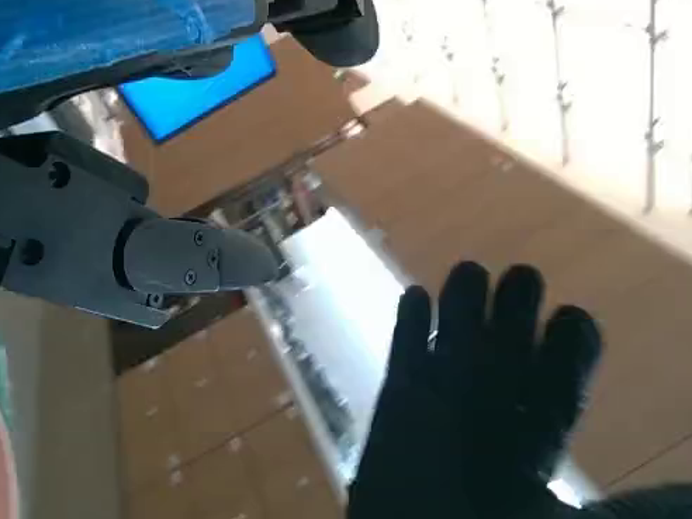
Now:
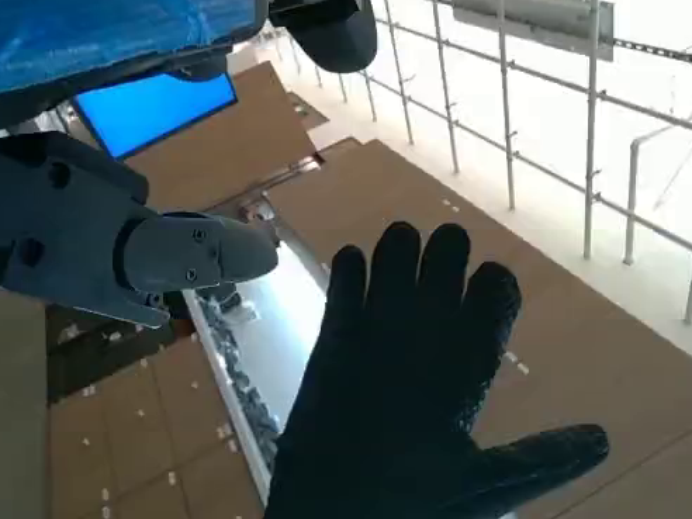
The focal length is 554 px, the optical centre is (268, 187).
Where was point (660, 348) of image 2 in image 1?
out of view
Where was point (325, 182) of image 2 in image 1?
[369, 148]
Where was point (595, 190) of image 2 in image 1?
[657, 139]
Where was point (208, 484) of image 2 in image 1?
[270, 450]
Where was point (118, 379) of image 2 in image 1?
[177, 351]
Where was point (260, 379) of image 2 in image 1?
[317, 345]
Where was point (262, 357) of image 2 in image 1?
[317, 325]
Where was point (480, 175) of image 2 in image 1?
[530, 130]
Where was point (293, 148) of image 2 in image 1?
[334, 115]
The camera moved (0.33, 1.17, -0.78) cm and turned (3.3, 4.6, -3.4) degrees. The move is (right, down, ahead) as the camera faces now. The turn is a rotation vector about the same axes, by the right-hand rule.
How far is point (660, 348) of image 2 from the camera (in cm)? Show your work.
Match in image 1: out of view, so can't triangulate
Estimated depth ≈ 206.9 cm
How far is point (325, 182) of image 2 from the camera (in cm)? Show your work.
Match in image 1: (369, 148)
Lens distortion: small
With the camera's turn undone = (369, 148) rotated by (-3.3, -4.6, 3.4) degrees = (325, 185)
Parallax in y = 185 - 182 = 3 px, too small to triangulate
Estimated depth ≈ 363.4 cm
